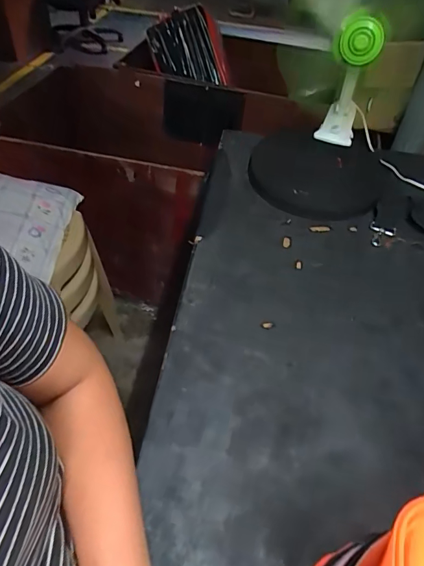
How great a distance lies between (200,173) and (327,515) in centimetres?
89.2

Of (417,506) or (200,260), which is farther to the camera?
(200,260)

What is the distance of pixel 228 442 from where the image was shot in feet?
1.577

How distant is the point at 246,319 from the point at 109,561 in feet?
1.186

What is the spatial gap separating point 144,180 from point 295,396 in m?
0.853

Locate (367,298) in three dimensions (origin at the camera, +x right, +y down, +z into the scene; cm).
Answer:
(25.1, 2.4, 65.0)

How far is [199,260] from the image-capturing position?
667 millimetres

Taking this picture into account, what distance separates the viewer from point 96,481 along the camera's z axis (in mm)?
317

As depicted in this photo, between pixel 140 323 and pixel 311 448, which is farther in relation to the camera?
pixel 140 323

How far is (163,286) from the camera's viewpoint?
1419mm

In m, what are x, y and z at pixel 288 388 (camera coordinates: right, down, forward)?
(0.100, 0.137, 0.529)

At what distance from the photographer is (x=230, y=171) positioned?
84.9cm

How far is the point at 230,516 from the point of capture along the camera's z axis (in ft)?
1.414

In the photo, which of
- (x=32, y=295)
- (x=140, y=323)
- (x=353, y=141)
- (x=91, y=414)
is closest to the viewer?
(x=32, y=295)

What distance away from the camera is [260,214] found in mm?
774

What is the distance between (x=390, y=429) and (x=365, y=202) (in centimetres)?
46.7

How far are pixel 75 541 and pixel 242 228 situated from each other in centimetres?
54.3

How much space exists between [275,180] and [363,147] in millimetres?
242

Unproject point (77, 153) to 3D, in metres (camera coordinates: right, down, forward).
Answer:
(-0.381, -0.366, 1.148)

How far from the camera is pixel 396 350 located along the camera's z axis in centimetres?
59.5

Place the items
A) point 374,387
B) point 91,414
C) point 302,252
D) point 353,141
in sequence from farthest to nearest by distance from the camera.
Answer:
point 353,141, point 302,252, point 374,387, point 91,414

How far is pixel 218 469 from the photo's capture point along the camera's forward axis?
0.460 metres

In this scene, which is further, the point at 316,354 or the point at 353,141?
the point at 353,141
